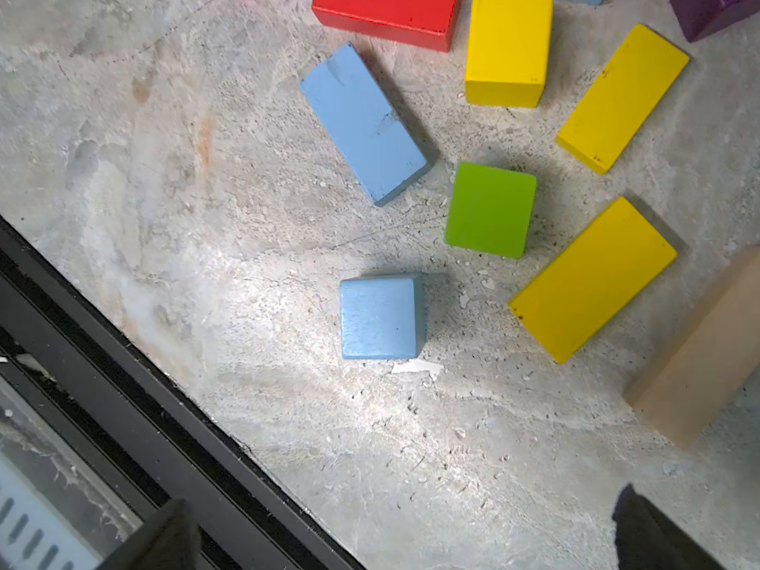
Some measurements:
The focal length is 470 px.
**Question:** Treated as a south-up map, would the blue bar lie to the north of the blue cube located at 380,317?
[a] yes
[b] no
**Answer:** [b]

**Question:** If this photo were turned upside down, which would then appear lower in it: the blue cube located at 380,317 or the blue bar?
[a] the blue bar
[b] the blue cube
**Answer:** [a]

